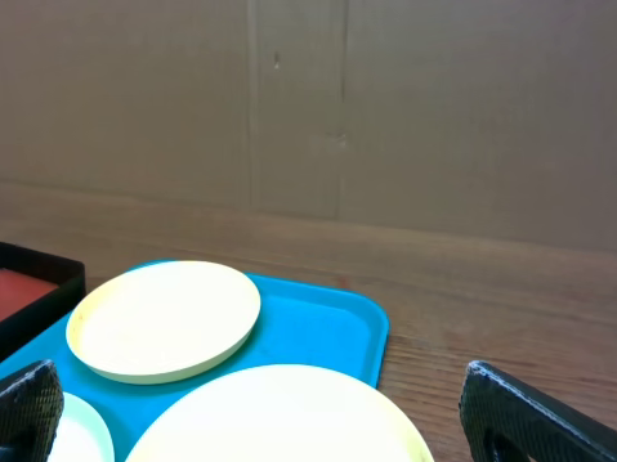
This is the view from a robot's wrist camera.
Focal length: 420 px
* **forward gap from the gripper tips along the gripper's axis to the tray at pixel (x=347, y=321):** 258 mm
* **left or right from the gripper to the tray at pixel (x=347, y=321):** right
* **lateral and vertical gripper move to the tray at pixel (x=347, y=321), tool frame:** right by 83 mm; down by 175 mm
